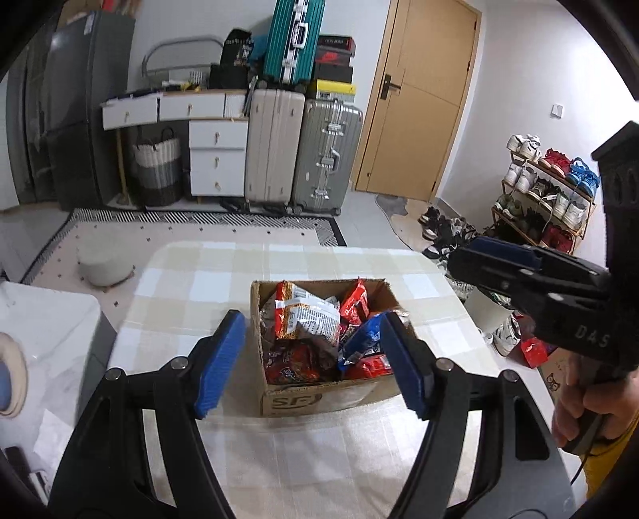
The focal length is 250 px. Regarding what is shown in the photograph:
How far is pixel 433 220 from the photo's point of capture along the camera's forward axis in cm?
237.7

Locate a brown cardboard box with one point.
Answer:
(320,395)

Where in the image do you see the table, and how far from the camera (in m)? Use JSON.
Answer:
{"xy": [224, 272], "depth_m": 0.552}

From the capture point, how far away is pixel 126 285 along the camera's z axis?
3.741 ft

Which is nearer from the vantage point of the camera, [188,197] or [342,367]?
[342,367]

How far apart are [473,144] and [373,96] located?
144.3 centimetres

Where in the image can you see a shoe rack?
(547, 188)

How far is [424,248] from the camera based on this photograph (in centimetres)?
198.4

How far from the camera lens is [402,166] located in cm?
256.5

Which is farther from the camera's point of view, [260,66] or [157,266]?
[260,66]

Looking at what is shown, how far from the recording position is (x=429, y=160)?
8.420ft

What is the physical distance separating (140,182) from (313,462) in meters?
2.178

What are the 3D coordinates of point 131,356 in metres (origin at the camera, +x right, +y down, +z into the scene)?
(-0.342, 0.196, 0.340)

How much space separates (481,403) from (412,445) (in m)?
0.381

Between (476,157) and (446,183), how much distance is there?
0.645m

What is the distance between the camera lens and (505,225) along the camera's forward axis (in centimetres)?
177.4

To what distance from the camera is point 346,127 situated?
1614 mm

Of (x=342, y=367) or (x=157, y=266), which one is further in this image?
(x=157, y=266)

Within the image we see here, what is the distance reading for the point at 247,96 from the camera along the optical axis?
140.3cm

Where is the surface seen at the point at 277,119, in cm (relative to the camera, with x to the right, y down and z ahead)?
(-24.7, -94.1, 154.0)
